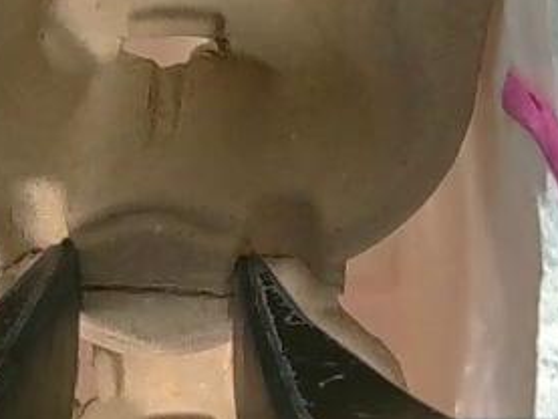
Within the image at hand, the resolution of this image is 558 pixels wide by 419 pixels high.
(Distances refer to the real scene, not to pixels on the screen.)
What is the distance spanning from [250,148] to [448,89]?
0.04 metres

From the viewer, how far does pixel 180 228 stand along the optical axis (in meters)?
0.14

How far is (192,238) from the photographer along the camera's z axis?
0.465ft

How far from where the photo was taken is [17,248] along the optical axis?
0.476 feet

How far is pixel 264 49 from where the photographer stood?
15.7cm

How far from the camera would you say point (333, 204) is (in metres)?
0.14

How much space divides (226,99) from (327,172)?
26 mm

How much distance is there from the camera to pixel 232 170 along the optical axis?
0.14 meters

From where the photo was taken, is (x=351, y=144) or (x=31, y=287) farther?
(x=351, y=144)

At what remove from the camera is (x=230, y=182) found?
14.4cm

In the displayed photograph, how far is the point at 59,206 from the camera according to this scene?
0.471 ft

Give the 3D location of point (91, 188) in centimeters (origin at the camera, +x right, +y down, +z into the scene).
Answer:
(-3.5, -0.4, 14.3)

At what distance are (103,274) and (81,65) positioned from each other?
44 millimetres

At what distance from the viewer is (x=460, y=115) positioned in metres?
0.13

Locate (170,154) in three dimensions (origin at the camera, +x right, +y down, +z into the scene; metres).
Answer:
(-0.021, -0.010, 0.147)

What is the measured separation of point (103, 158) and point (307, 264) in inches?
1.69

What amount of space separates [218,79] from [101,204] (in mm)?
36

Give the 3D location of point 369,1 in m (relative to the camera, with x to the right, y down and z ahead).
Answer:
(0.014, -0.033, 0.127)

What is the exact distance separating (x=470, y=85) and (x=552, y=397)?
0.30 metres
